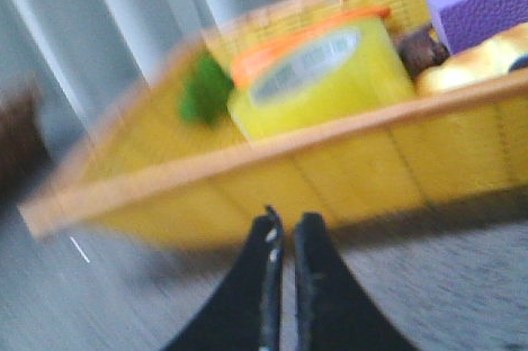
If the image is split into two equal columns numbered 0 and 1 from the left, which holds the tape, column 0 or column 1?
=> Column 1
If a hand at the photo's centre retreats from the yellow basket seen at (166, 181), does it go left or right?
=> Right
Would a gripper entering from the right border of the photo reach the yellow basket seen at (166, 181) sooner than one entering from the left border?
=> No
